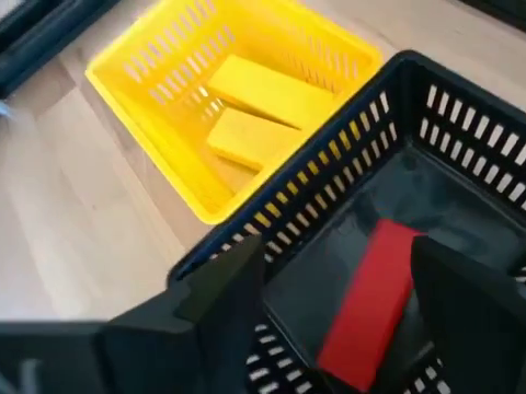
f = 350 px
Estimate how far the black basket at (503, 176) sits to the left or right of the gripper tips. Measure in inches. Use a full sentence.
Measured sideways from the fingers, the position of the black basket at (503, 176) is 3.3 inches to the right.

Estimate how far the red block at (372, 289) sits to the left or right of the gripper tips. Measure in inches. Use a full sentence.
Measured sideways from the fingers, the position of the red block at (372, 289) is 0.8 inches to the right.

Looking down the gripper's axis, how far ahead of the tips is the red block at (372, 289) (inches)? Use a full sentence.
The forward distance from the fingertips along the tool axis to the red block at (372, 289) is 1.7 inches.

Along the tool's pointing axis, how far past the tip is the black basket at (503, 176) (inches)? Use a full sentence.
Depth-wise, along the approach, the black basket at (503, 176) lies in front of the fingers by 2.5 inches.

